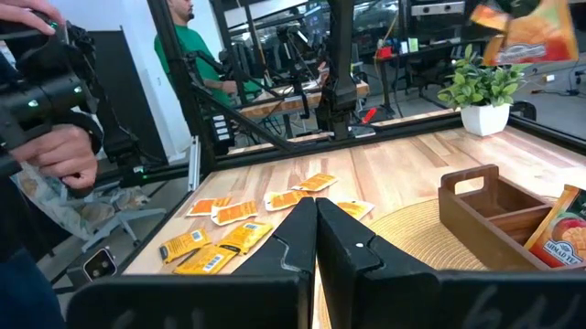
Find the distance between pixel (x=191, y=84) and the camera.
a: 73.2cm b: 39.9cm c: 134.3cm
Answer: a
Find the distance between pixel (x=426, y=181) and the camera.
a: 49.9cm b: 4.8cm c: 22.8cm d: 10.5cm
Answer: a
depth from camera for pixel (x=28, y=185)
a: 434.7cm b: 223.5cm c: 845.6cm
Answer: b
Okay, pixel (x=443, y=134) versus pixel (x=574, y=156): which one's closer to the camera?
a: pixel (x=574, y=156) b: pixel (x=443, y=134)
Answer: a
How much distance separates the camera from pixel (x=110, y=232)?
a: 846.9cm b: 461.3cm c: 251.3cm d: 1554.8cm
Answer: c
